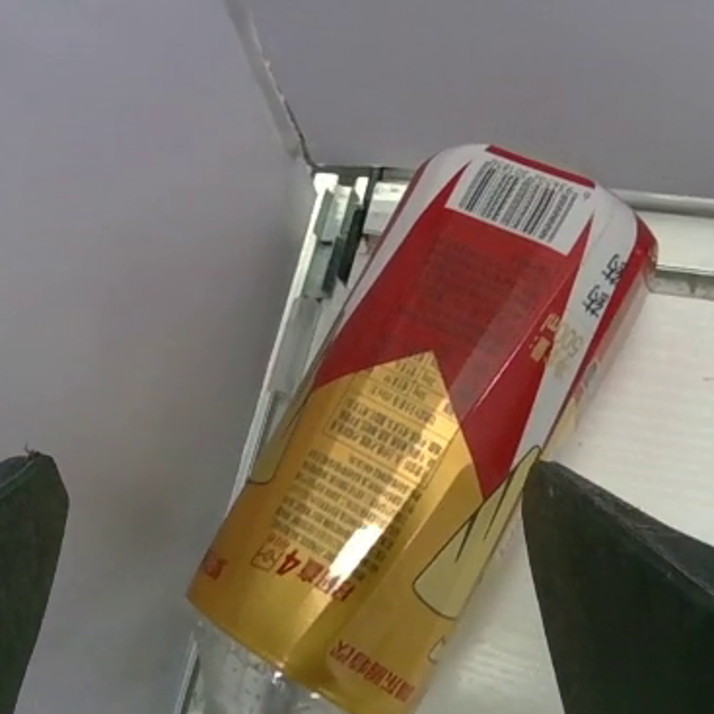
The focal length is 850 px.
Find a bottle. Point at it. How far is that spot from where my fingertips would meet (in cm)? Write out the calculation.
Where the fingertips would meet: at (288, 473), depth: about 14.9 cm
Bottle: at (500, 286), depth: about 19.9 cm
Ahead = object depth - fingertip depth = 19.9 - 14.9 = 5.0 cm
Right of the fingertips: about 4.9 cm
Down from the fingertips: about -3.8 cm
Total distance = sqrt(ahead^2 + right^2 + down^2) = sqrt(5.0^2 + 4.9^2 + (-3.8)^2) = 8.0 cm
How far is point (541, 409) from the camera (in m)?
0.20
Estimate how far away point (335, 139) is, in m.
0.30
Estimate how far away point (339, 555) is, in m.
0.19
